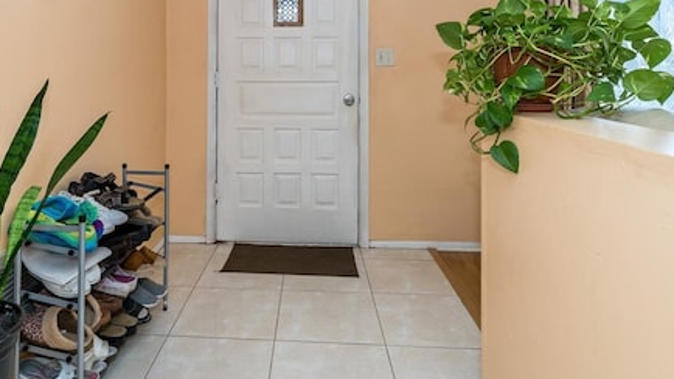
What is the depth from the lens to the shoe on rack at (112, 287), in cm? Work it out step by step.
Edge pixels: (96, 285), (134, 288)
Real span parallel to the image plane: about 14.0 cm
Apparent span = sqrt((134 - 96)^2 + (288 - 285)^2) = 38 px
Focal length: about 500 px
Depth = focal length * real span / apparent span = 500 * 14.0 / 38 = 184.2 cm
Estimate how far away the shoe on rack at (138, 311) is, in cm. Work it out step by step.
Edge pixels: (122, 304), (151, 319)
Real span parallel to the image plane: about 12.7 cm
Apparent span = sqrt((151 - 122)^2 + (319 - 304)^2) = 33 px
Depth = focal length * real span / apparent span = 500 * 12.7 / 33 = 192.4 cm
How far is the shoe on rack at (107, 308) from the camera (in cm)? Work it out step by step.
Edge pixels: (103, 293), (103, 325)
Real span parallel to the image plane: about 11.6 cm
Apparent span = 325 - 293 = 32 px
Depth = focal length * real span / apparent span = 500 * 11.6 / 32 = 181.2 cm
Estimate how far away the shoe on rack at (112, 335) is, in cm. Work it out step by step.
Edge pixels: (101, 326), (124, 342)
Real span parallel to the image plane: about 10.2 cm
Apparent span = sqrt((124 - 101)^2 + (342 - 326)^2) = 28 px
Depth = focal length * real span / apparent span = 500 * 10.2 / 28 = 182.1 cm
